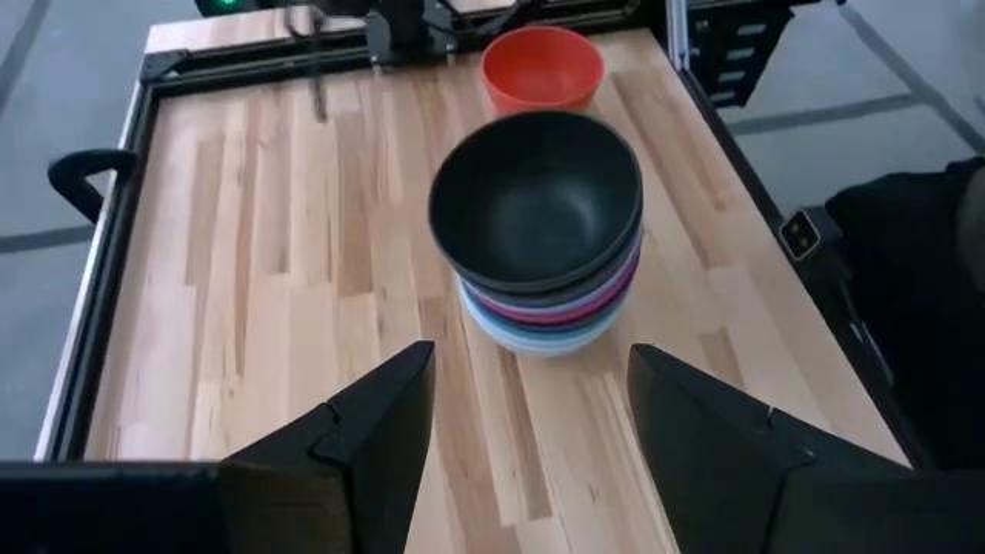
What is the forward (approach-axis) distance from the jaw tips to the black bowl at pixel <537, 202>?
0.30 m.
